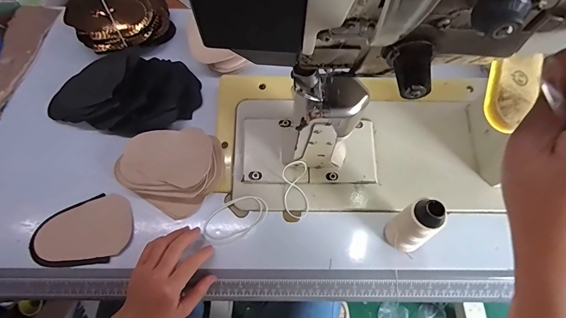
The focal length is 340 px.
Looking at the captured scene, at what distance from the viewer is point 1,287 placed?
17.45 inches

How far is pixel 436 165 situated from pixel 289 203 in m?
0.228

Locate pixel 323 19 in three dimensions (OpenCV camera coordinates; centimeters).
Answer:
(2.3, -7.9, 19.1)

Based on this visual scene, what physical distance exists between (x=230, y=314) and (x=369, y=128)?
0.763 m

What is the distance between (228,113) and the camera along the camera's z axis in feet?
1.749

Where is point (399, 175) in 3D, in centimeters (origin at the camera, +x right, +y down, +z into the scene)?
(17.3, 2.5, 49.8)

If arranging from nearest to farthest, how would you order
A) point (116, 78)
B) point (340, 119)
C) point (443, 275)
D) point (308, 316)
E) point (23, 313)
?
point (340, 119) → point (443, 275) → point (116, 78) → point (308, 316) → point (23, 313)

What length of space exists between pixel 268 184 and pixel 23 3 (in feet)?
2.079

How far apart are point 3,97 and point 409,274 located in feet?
2.246

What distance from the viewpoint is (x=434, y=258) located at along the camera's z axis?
45.9 centimetres

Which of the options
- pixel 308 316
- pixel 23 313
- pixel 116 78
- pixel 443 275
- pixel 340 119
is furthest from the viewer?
pixel 23 313

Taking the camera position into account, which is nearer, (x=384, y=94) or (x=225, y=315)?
(x=384, y=94)

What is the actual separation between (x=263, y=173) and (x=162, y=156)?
15.0 cm

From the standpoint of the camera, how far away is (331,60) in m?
0.254

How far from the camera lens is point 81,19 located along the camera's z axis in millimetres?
574

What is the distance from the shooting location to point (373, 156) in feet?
1.654

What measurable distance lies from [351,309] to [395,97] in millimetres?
818

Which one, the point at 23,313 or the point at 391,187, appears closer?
the point at 391,187

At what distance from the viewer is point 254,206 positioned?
1.585ft

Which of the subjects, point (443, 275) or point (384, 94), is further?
point (384, 94)

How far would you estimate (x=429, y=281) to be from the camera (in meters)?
0.450

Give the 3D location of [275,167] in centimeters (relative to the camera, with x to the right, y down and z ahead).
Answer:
(-1.2, 1.2, 49.8)

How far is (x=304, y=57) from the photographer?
0.819 feet
